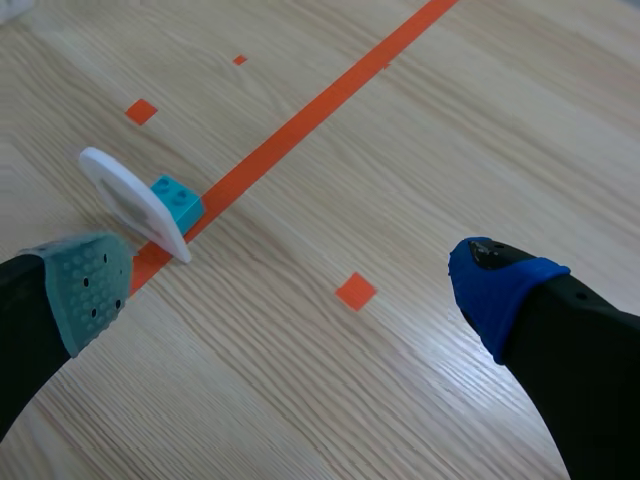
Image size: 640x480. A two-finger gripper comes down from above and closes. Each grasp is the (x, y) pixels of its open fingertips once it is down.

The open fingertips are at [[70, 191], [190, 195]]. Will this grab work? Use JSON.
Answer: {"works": true}

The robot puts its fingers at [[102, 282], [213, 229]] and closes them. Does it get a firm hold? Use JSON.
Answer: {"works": false, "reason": "misses"}

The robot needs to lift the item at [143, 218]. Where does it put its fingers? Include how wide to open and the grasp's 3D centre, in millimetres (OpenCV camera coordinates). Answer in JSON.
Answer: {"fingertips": [[102, 210], [143, 168]], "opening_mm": 32, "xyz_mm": [-112, -27, 215]}

